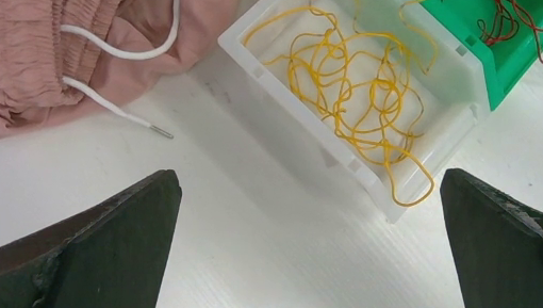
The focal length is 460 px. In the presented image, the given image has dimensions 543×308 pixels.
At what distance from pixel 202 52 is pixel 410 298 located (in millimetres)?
252

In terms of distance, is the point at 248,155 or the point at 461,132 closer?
the point at 461,132

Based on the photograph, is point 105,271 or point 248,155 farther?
point 248,155

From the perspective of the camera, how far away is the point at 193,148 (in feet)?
1.235

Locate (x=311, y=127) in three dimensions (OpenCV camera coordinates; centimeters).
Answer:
(2.7, -1.8, 30.3)

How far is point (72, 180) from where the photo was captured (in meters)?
0.373

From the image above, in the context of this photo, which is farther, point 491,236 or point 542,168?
point 542,168

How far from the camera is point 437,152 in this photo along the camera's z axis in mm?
337

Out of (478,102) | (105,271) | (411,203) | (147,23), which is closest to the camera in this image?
(105,271)

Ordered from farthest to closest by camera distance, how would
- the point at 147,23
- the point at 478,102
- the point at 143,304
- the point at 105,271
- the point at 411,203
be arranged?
the point at 147,23 → the point at 478,102 → the point at 411,203 → the point at 143,304 → the point at 105,271

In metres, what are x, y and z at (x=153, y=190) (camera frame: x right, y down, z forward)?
(-0.032, 0.010, 0.129)

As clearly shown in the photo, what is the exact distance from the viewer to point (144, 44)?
13.61 inches

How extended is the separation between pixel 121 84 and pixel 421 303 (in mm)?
288

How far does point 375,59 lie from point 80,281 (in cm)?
32.9

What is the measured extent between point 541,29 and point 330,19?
0.169 metres

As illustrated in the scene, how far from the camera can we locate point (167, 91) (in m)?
0.380

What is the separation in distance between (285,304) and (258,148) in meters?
0.123

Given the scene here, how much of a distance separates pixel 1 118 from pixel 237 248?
18.8 centimetres

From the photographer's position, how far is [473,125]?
345 mm

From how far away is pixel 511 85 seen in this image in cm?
35.3

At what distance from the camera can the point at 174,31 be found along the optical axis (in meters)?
0.347

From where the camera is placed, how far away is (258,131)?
37.8cm

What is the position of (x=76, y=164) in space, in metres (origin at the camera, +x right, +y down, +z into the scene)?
(-0.151, 0.007, 0.374)
